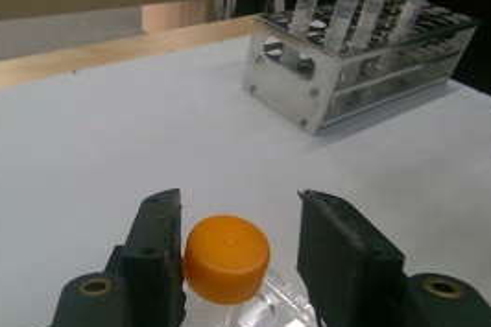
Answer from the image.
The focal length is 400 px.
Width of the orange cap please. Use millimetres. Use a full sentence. A grasp on the orange cap requires a jaw opening of about 20 millimetres.
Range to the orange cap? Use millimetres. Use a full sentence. In this image, the depth of the orange cap is roughly 97 millimetres.
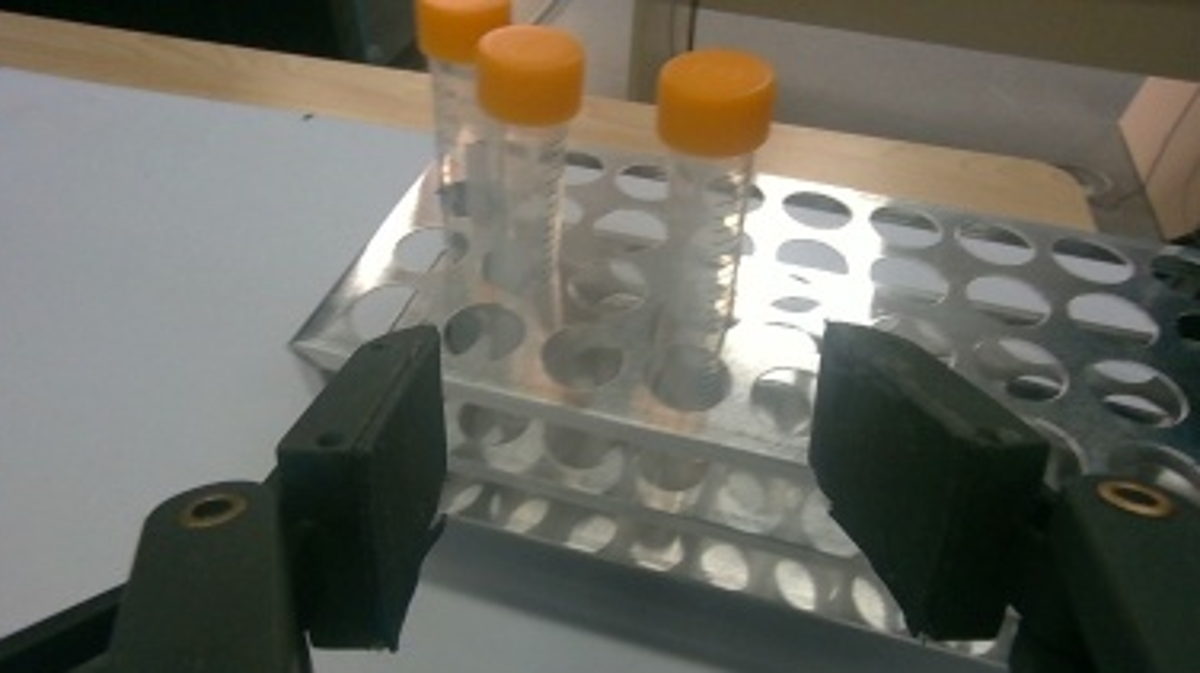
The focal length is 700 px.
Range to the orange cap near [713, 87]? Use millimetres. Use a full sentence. In this image, the depth of the orange cap near [713, 87] is roughly 119 millimetres.
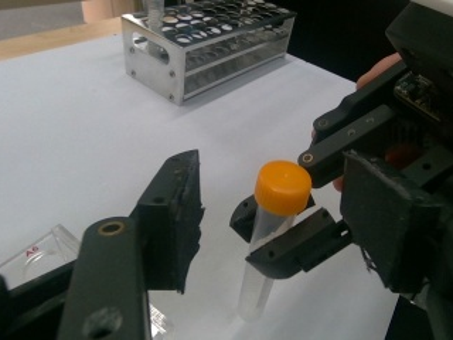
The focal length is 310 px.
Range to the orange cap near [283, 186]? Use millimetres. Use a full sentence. In this image, the depth of the orange cap near [283, 186] is roughly 117 millimetres.
